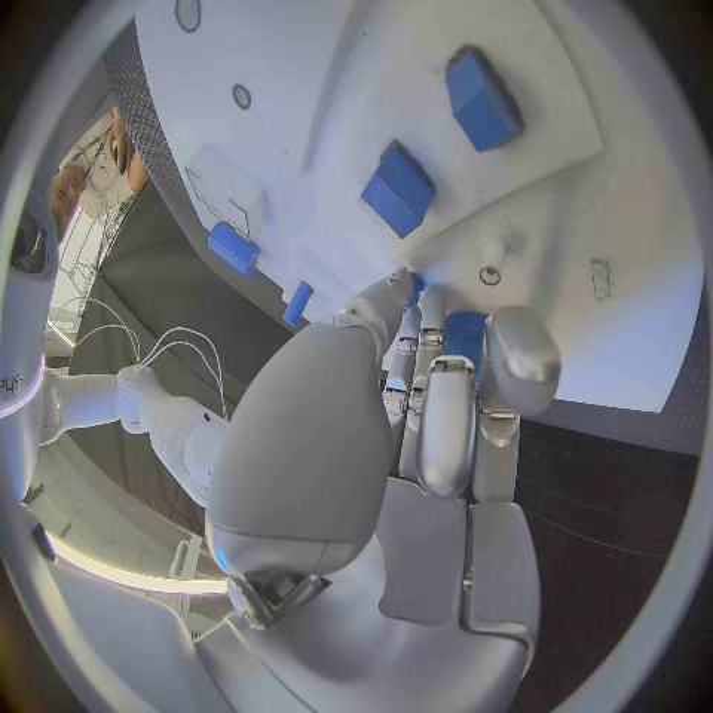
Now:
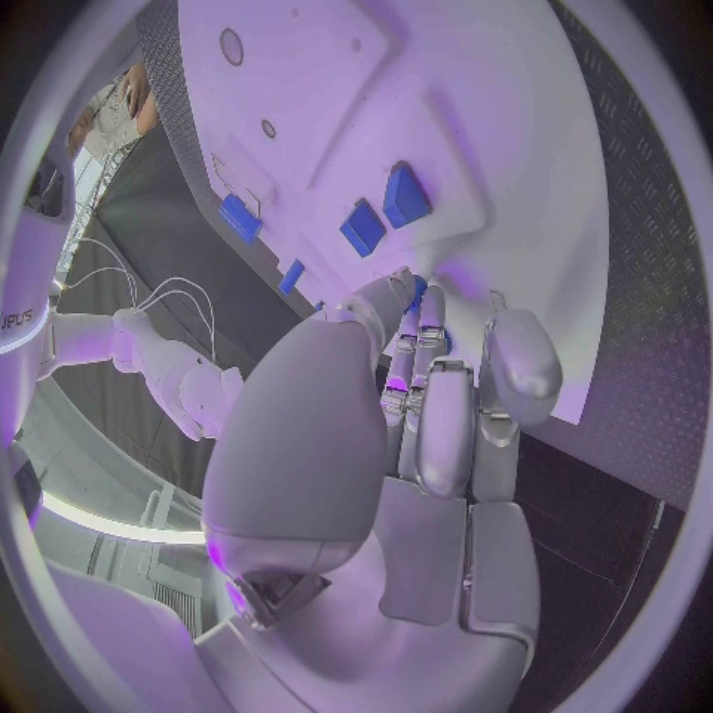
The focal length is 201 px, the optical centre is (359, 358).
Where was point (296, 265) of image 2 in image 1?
[301, 288]
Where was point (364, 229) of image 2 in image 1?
[404, 185]
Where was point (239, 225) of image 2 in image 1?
[232, 255]
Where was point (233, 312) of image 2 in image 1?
[247, 356]
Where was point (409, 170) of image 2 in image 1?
[481, 58]
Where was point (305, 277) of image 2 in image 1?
[314, 301]
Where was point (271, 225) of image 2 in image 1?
[267, 247]
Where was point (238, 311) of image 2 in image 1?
[251, 354]
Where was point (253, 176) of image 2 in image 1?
[234, 181]
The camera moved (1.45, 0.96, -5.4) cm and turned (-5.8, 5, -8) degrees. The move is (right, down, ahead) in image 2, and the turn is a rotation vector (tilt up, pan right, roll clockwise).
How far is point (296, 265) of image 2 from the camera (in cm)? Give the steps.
In image 1: (301, 288)
Lens distortion: too large to triangulate
Depth ≈ 23.8 cm
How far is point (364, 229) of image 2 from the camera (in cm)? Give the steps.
In image 1: (404, 185)
Lens distortion: too large to triangulate
Depth ≈ 10.9 cm
